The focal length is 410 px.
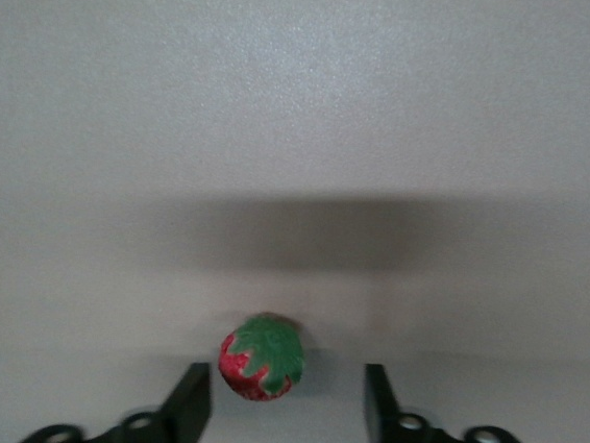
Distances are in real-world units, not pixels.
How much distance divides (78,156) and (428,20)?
135 millimetres

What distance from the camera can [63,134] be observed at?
154 mm

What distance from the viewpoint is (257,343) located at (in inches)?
5.59

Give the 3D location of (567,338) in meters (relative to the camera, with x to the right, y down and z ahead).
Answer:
(0.107, 0.046, 0.152)

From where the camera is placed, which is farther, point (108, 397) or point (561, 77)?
point (108, 397)

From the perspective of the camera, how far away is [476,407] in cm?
16.0

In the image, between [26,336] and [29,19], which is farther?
[26,336]

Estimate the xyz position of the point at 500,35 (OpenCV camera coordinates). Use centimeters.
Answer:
(7.0, -6.3, 13.5)

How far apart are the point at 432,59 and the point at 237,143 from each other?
74mm

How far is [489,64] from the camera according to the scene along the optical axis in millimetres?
137

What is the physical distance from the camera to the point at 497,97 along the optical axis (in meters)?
0.138

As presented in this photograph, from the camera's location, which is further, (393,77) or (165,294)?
(165,294)

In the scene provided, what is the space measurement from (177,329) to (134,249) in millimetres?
37

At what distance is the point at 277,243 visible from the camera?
0.507 ft

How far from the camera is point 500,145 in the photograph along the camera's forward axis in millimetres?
141

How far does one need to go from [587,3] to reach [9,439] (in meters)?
0.284

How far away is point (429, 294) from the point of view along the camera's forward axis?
0.153 m

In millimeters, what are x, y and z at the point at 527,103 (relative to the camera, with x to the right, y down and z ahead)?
(82, -41, 138)

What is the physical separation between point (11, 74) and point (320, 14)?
0.372 ft

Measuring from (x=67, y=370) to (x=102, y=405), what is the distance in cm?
2.1

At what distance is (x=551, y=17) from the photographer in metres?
0.132
